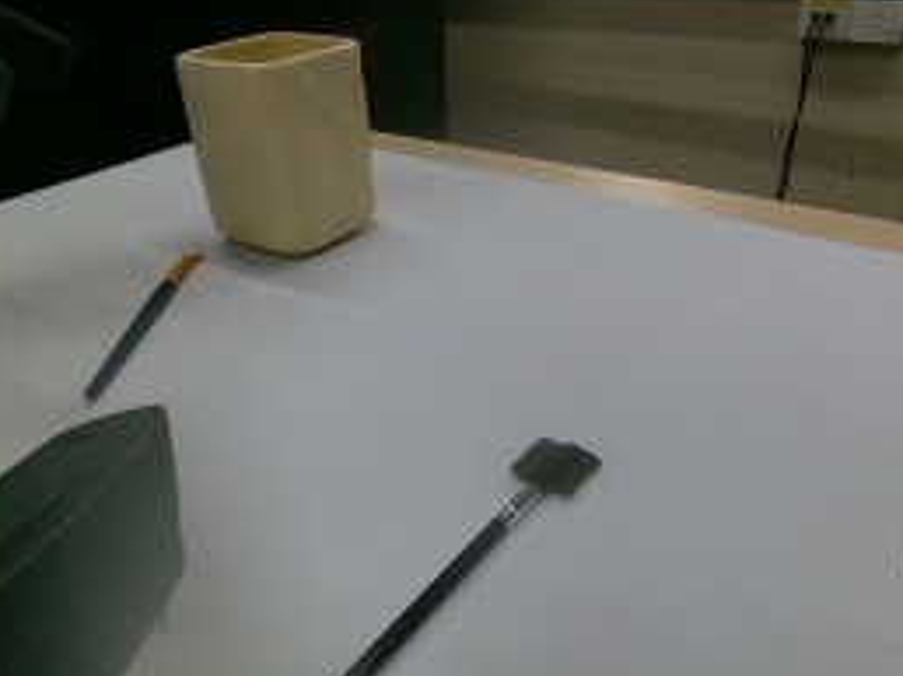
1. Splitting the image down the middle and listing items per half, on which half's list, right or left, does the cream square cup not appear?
right
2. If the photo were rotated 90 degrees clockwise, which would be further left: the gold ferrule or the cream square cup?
the gold ferrule
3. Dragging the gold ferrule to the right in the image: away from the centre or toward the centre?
toward the centre
